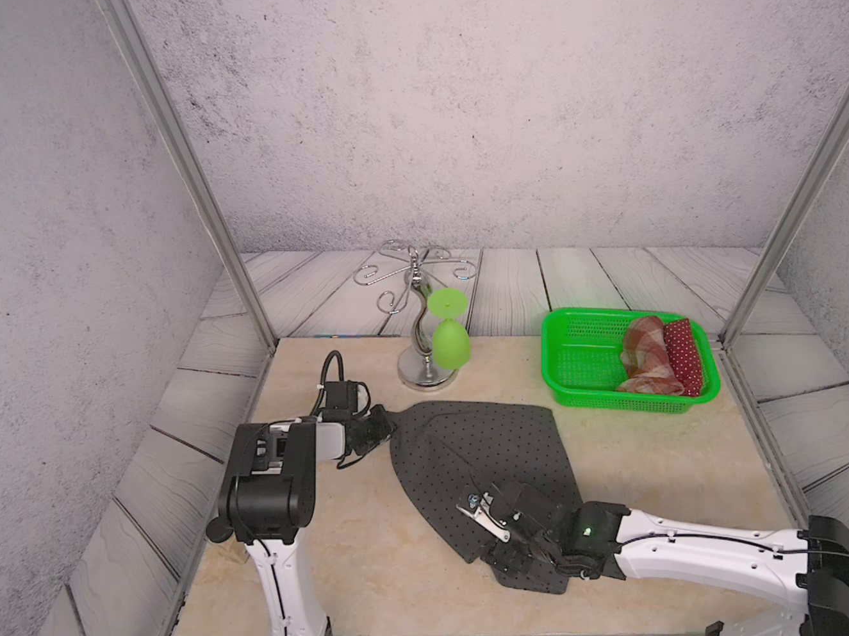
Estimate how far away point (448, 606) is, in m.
0.825
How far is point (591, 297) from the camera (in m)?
1.180
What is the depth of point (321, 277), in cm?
113.6
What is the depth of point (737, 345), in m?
1.252
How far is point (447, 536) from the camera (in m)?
0.888
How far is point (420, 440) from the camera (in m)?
1.012
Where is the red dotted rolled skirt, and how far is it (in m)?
(682, 355), 1.071 m
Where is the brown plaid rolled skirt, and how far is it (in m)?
(645, 355), 1.062 m
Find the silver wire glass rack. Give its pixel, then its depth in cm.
(418, 371), 116.7 cm
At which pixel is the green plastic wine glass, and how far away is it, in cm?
(450, 348), 99.1 cm
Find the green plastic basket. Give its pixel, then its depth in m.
(582, 366), 1.179 m
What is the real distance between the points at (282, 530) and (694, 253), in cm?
100.4
